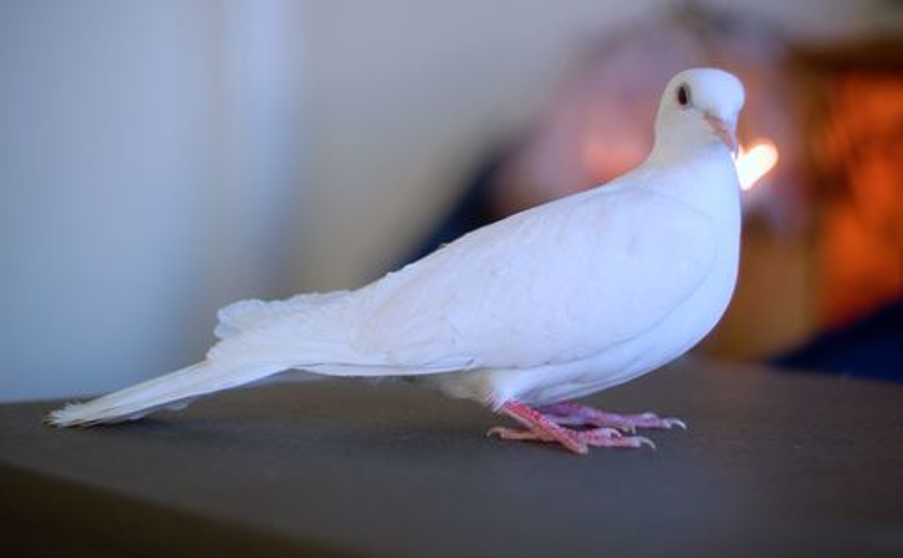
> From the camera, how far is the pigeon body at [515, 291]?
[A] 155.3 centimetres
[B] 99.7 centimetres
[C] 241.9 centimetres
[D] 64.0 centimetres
D
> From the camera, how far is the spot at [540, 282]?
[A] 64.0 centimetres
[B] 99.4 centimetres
A
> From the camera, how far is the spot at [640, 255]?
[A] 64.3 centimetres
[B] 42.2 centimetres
A
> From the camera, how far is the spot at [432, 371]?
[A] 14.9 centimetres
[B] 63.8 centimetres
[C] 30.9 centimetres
B
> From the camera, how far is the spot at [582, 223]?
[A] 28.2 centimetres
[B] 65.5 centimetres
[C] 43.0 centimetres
B
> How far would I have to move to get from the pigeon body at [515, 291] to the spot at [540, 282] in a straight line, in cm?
1.0 centimetres
